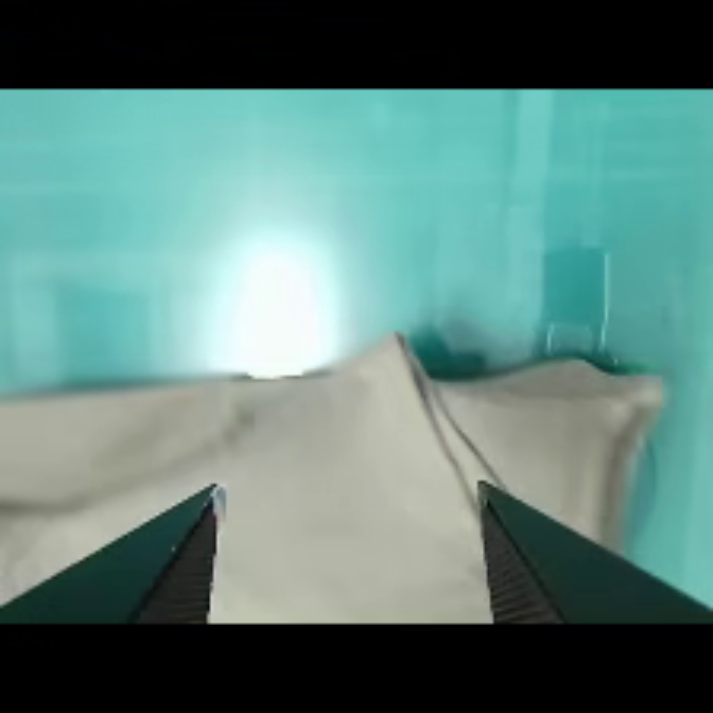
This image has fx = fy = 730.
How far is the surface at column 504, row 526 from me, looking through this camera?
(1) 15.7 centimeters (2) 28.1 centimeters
(1)
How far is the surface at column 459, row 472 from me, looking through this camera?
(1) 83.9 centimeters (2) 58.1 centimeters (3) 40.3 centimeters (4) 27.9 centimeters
(4)
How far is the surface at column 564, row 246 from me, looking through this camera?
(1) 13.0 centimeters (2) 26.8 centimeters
(2)
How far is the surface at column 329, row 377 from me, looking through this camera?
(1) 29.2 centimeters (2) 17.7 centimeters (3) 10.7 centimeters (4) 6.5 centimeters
(1)
